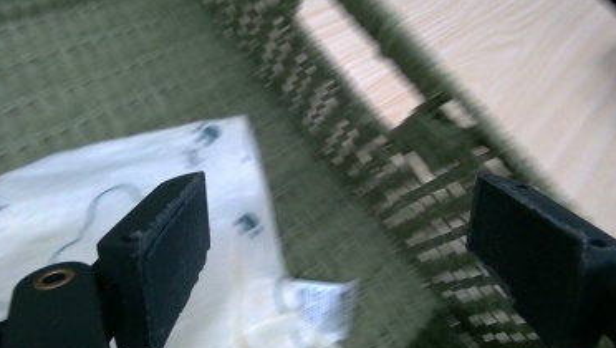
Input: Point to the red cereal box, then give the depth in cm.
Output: Can't see any red cereal box.
Input: I need to know: is the spot at (x=429, y=166) nearer the camera than the basket wall at (x=355, y=130) is?
Output: Yes.
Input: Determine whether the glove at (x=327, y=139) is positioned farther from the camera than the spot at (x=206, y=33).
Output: No glove in this image.
